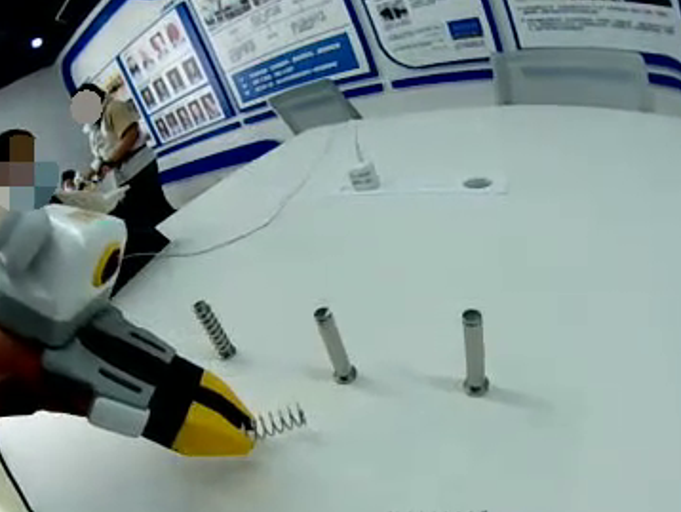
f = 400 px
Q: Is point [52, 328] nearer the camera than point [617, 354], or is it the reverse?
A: Point [52, 328].
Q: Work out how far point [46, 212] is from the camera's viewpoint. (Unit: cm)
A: 16.2 centimetres.
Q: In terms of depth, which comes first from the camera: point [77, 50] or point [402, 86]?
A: Point [402, 86].
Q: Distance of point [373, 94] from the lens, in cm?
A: 234.3 centimetres.
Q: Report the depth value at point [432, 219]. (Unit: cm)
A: 45.9 centimetres.
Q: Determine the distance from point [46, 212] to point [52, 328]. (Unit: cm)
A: 6.0 centimetres.
